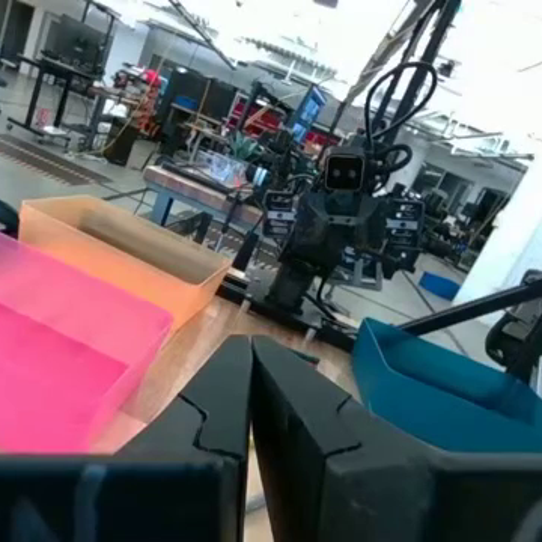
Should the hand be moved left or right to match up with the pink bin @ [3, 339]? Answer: left
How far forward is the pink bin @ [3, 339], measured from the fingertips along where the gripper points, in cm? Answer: 30.5
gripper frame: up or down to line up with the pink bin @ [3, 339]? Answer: down
